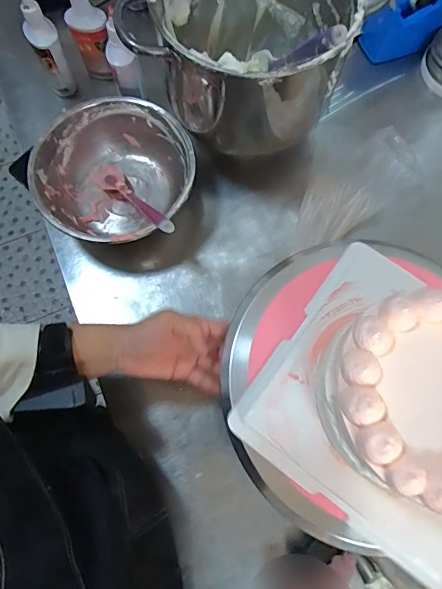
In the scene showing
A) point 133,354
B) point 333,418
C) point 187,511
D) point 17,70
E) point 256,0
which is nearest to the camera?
point 333,418

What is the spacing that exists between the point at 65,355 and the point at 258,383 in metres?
0.186

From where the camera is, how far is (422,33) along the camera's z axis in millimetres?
647

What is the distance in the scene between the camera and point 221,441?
52.3 centimetres

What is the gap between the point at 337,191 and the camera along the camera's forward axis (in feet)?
1.895

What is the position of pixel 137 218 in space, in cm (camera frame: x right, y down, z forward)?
(-12.0, -10.9, 59.9)

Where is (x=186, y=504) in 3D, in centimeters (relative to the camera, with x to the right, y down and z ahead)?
(-4.2, 24.7, 50.4)

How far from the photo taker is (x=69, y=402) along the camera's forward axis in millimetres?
381

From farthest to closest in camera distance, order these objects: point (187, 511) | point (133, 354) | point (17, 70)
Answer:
point (17, 70)
point (187, 511)
point (133, 354)

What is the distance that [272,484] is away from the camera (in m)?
0.395

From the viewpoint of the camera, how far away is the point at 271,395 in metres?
0.395

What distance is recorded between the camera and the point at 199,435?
20.69 inches

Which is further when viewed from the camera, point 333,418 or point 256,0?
point 256,0

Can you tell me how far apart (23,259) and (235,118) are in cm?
108.8

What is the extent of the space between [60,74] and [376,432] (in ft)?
2.057

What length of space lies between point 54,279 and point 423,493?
4.168 ft

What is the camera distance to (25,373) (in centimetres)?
38.7

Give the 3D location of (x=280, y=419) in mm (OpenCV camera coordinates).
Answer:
(54, 115, 392)

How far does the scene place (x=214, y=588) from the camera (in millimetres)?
491

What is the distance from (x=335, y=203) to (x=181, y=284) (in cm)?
24.0

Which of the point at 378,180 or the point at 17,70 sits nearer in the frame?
the point at 378,180

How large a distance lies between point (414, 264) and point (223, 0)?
43.5 cm

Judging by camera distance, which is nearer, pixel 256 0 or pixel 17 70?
pixel 256 0
